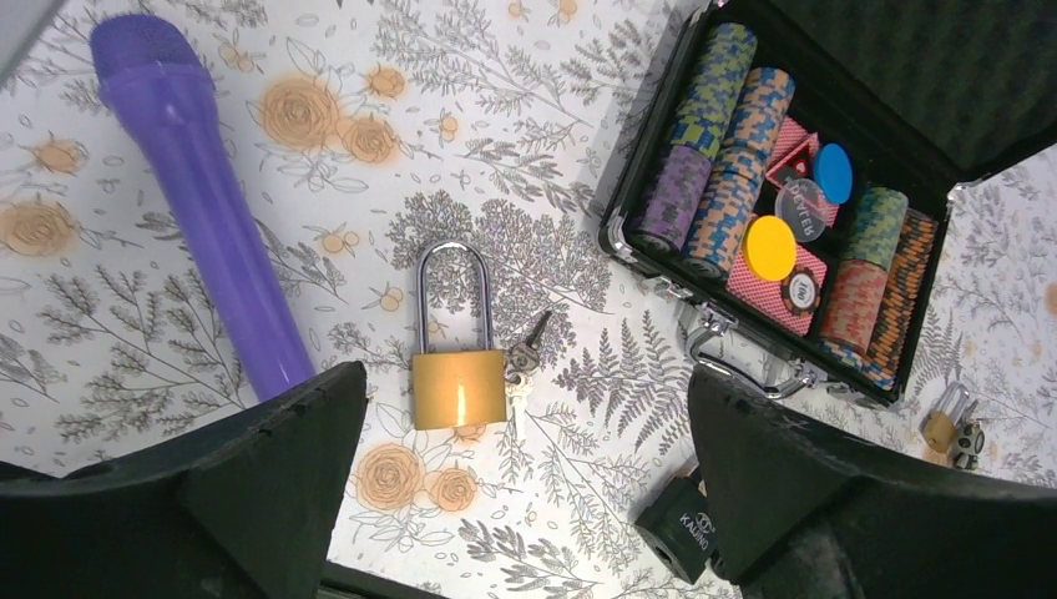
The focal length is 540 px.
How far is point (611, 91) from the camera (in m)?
0.391
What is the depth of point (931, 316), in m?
0.510
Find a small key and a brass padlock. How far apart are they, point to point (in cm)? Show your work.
Small key: pixel (522, 355), depth ≈ 35.2 cm
Brass padlock: pixel (456, 377), depth ≈ 31.8 cm
Difference across the image ≈ 4.0 cm
Depth difference = 35.2 − 31.8 = 3.4 cm
Distance = √(difference across the image² + depth difference²) = √(4.0² + 3.4²) = 5.2 cm
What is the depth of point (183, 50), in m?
0.258
